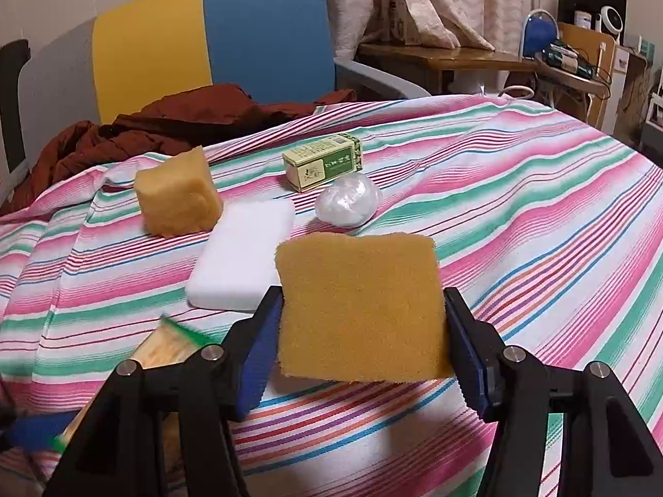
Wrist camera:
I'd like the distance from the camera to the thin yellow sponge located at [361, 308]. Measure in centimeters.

That's 10.3 cm.

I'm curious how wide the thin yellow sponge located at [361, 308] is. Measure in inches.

I'd estimate 2.3 in.

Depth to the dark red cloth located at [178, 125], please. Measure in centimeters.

40.7 cm.

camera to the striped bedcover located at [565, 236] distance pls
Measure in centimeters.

About 20.9 cm from the camera.

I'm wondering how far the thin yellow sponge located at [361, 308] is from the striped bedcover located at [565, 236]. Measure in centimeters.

Approximately 19.5 cm.

